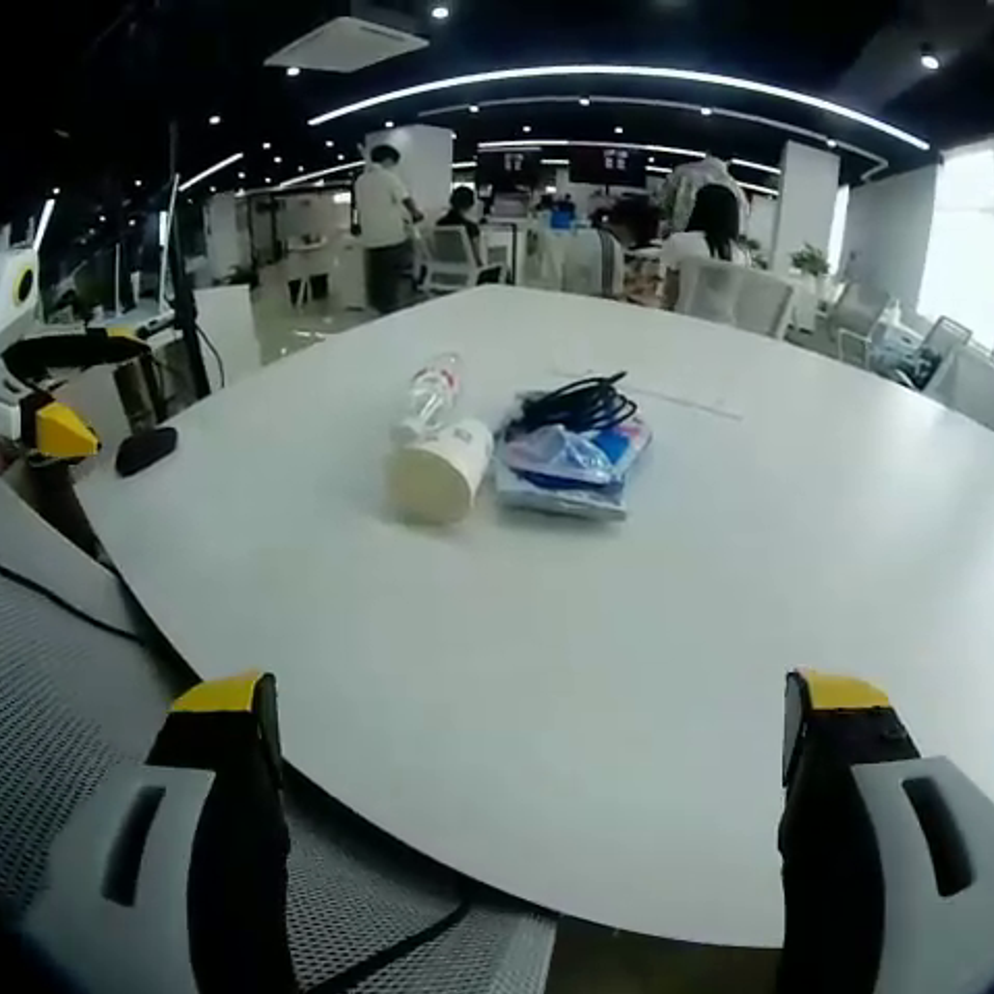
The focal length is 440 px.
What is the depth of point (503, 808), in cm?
16.7
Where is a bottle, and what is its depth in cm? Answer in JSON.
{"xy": [432, 393], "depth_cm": 43.5}
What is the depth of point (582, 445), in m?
0.37
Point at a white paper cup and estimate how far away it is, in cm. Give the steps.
Location: (432, 476)
Edges: (427, 438), (464, 516)
Apparent size = √((464 - 427)² + (516 - 438)²) = 86 px
Actual size ≈ 6.6 cm
Depth = focal length · actual size / apparent size = 440 · 6.6 / 86 = 33.8 cm
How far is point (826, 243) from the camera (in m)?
3.77
